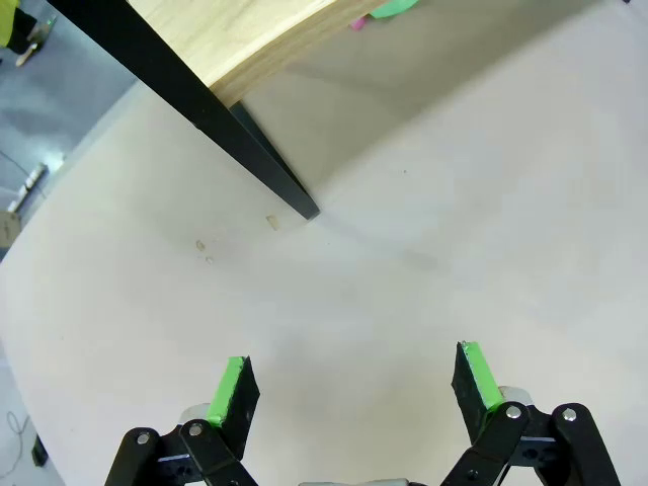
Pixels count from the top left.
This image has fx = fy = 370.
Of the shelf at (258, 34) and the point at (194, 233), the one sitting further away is the point at (194, 233).
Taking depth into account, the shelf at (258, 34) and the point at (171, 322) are twenty-three centimetres apart.
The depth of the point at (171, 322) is twenty-six centimetres.
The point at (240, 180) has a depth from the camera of twenty-seven centimetres.
